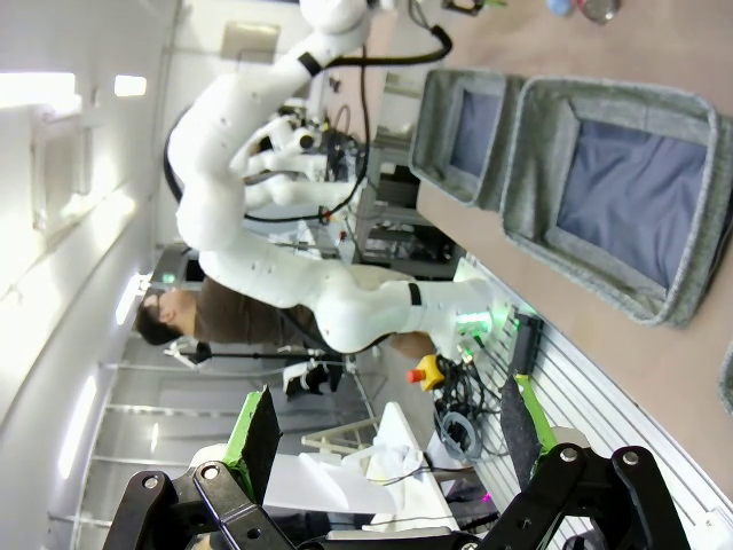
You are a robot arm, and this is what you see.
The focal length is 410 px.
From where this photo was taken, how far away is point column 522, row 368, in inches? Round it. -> 31 in.
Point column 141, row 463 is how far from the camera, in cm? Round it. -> 293 cm.
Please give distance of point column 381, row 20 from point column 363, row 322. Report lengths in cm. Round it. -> 155 cm.
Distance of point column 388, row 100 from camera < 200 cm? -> Yes.
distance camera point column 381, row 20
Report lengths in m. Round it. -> 1.65 m.
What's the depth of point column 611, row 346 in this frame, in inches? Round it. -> 17 in.
